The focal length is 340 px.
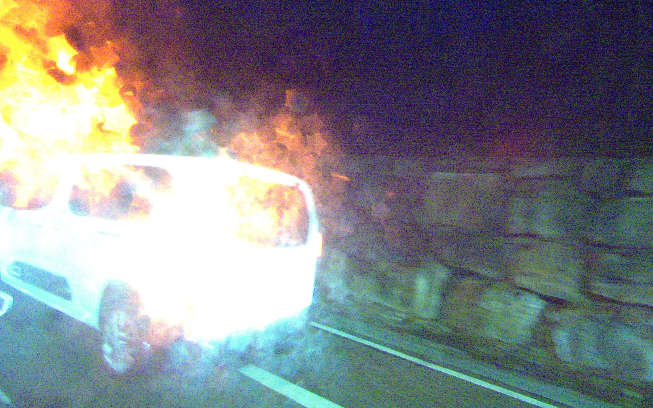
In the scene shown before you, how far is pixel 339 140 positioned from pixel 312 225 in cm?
745

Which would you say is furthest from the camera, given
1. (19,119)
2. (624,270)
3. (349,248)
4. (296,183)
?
(19,119)

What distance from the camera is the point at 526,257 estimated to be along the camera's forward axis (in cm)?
456

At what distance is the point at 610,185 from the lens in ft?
14.0

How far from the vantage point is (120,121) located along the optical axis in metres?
16.8

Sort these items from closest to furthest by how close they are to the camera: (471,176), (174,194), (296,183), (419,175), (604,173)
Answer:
1. (174,194)
2. (296,183)
3. (604,173)
4. (471,176)
5. (419,175)

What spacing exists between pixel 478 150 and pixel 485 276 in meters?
4.43

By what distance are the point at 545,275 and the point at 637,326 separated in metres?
1.01

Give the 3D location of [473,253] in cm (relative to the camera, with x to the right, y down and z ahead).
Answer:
(210, 56, 485)

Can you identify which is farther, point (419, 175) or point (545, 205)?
point (419, 175)

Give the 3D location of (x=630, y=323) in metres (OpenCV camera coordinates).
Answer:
(3.51, 1.23, 3.90)

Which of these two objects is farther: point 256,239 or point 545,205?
point 545,205

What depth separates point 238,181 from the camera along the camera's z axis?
2634mm

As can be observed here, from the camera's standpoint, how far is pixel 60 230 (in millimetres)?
3214

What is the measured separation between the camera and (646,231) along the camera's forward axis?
4.00 meters

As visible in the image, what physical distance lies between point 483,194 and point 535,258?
109 centimetres

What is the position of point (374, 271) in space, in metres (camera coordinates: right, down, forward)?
(0.78, 0.93, 5.56)

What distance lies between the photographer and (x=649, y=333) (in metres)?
3.79

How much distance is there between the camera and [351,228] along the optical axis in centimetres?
595

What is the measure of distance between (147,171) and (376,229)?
3773mm

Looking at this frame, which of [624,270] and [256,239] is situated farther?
[624,270]

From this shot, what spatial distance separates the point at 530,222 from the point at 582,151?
412cm

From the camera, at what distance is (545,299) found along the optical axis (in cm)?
450
